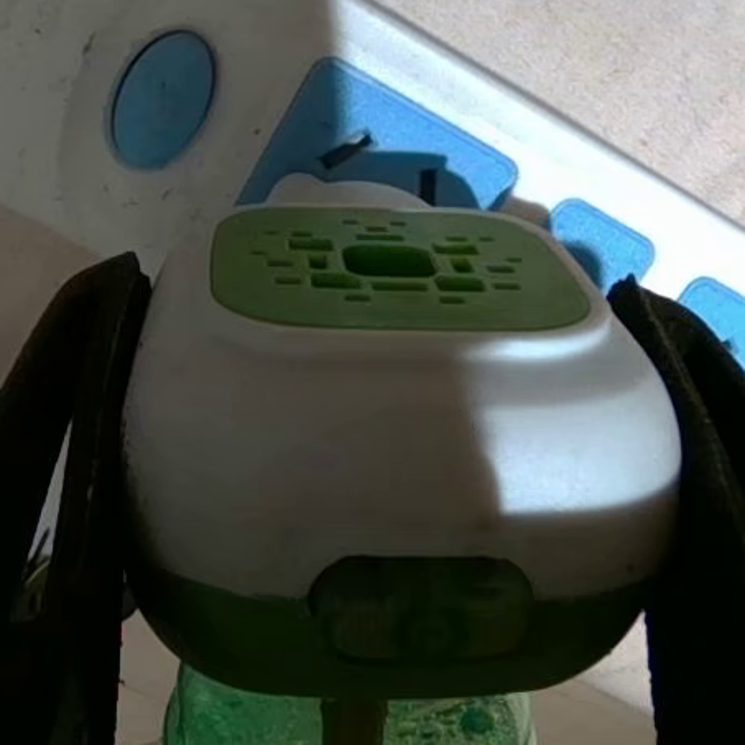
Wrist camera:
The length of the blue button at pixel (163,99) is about 0.8 inches.
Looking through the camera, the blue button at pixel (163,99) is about 6.4 inches away.
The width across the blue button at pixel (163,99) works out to 0.6 inches.
